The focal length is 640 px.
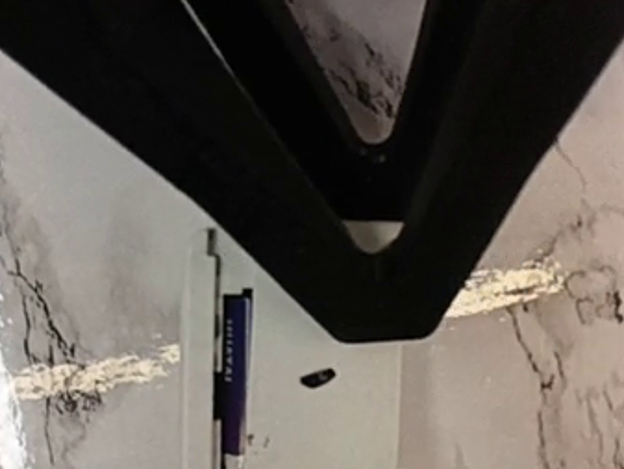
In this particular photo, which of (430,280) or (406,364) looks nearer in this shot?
(430,280)

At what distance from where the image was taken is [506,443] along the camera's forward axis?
124 millimetres

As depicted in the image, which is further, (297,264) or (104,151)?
(104,151)

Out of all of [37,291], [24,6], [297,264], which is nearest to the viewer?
[24,6]

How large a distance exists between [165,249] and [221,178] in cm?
5.7

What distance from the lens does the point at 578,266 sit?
131 mm

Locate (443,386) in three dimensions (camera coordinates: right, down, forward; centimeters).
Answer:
(2.6, 3.0, 12.4)

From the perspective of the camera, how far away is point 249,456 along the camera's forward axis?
0.095 meters

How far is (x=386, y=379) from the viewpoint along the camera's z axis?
9.8cm

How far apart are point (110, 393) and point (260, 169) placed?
69 millimetres

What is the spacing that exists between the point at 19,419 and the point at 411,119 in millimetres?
92

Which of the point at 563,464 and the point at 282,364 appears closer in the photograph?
the point at 282,364

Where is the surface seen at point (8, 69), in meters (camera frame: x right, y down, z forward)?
(-0.064, -0.034, 0.121)

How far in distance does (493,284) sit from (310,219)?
0.066 meters

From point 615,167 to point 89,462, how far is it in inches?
5.06

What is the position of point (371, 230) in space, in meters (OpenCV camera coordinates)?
(0.010, -0.001, 0.106)

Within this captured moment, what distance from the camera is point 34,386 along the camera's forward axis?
0.113 metres

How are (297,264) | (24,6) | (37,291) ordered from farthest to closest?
(37,291), (297,264), (24,6)

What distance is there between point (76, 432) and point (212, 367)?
0.126ft

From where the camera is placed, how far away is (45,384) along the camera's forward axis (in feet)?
0.373

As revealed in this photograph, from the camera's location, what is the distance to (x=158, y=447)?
11.5 cm

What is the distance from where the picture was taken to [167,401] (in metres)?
0.117

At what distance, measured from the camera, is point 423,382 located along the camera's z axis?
0.123 meters
